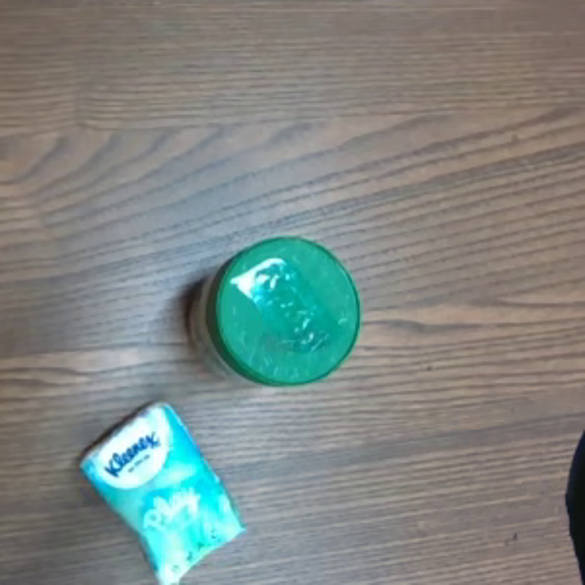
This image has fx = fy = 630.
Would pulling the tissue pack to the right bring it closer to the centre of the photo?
Yes
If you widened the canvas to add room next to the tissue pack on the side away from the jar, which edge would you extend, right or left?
Left
